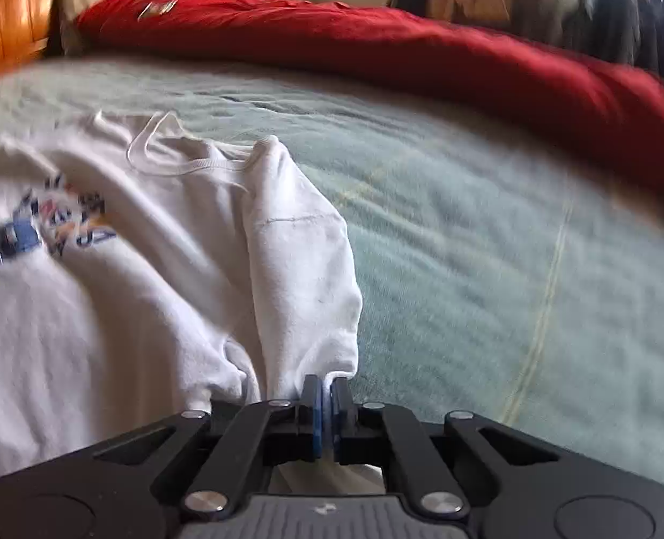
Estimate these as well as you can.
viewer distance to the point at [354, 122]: 43 cm
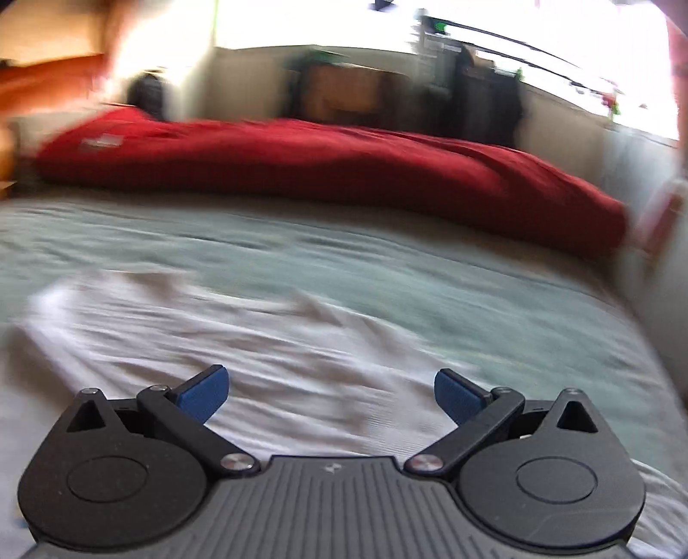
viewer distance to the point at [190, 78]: 194 cm
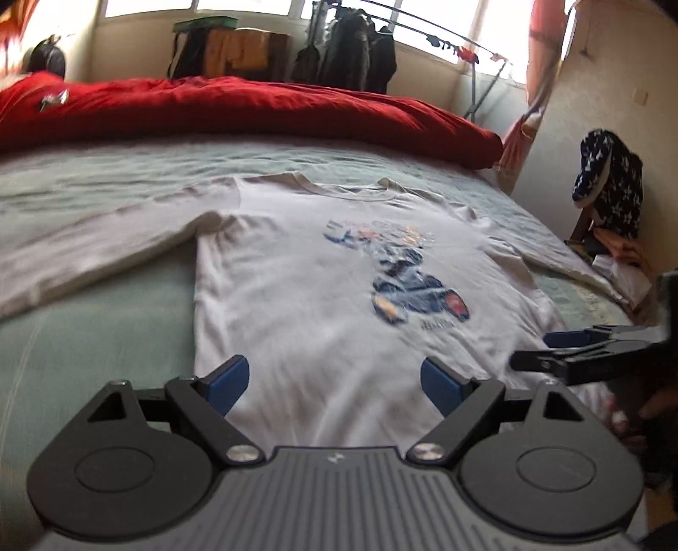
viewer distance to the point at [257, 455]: 6 cm
